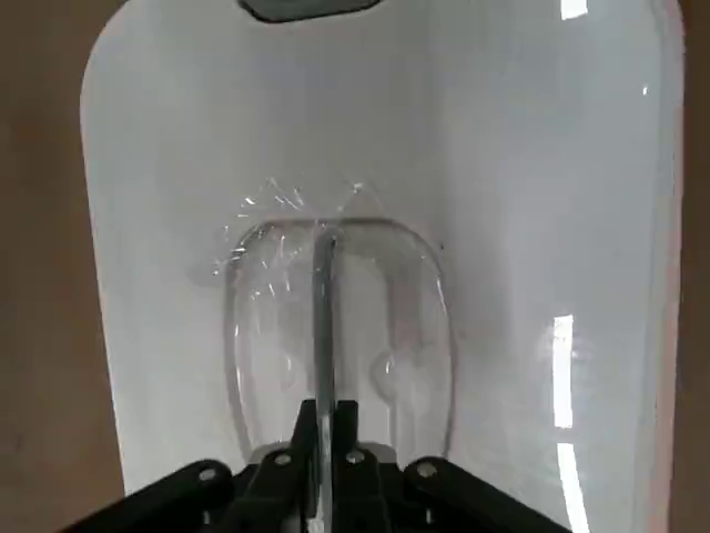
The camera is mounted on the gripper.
Would you say the spot at (120,171) or the spot at (518,320) is farther from the camera?
It would be the spot at (120,171).
Which is the closer of the two, the spot at (254,134) or the spot at (596,224)?
It's the spot at (596,224).
Range to the spot at (430,450)?
Depth: 174mm.
From the camera, how far is the spot at (406,289)?
I'd estimate 167mm.
